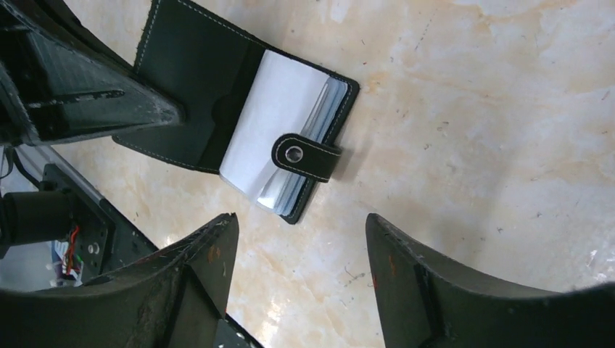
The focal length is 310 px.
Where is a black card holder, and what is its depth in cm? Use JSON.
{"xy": [199, 56], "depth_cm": 19.3}
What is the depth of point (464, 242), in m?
0.163
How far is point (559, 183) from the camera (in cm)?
14.1
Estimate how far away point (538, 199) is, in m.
0.146
